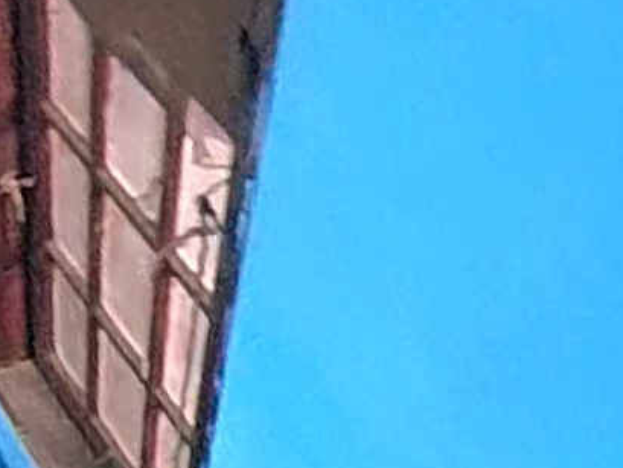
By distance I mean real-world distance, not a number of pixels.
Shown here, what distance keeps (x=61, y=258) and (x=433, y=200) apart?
76.0 centimetres

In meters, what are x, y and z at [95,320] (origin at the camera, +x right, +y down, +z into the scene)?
(-0.323, 0.130, 1.635)

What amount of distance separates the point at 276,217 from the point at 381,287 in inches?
5.40

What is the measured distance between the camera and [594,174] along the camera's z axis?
1015 mm

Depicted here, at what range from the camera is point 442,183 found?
3.390 ft

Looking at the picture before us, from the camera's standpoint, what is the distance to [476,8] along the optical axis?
0.900m

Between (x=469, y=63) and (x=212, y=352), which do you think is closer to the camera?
(x=469, y=63)

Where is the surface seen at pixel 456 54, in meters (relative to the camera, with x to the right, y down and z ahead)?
(0.119, -0.149, 0.945)

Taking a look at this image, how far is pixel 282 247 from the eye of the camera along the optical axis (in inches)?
42.03

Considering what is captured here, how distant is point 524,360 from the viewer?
1.103 m

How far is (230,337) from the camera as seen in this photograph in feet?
3.843

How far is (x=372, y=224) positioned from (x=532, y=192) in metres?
0.147

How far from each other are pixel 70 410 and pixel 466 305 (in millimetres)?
901

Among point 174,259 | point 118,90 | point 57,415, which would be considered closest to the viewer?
point 174,259

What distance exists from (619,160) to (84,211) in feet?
2.653

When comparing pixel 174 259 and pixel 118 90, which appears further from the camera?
pixel 118 90

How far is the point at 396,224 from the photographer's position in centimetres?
106.2

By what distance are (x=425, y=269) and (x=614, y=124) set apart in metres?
0.218

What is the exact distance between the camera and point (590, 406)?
1.088 meters

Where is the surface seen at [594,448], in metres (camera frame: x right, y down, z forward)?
(0.269, 0.206, 1.093)

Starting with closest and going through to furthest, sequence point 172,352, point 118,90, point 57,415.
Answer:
point 118,90
point 172,352
point 57,415

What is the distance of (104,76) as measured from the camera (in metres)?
1.378

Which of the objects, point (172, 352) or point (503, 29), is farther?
point (172, 352)
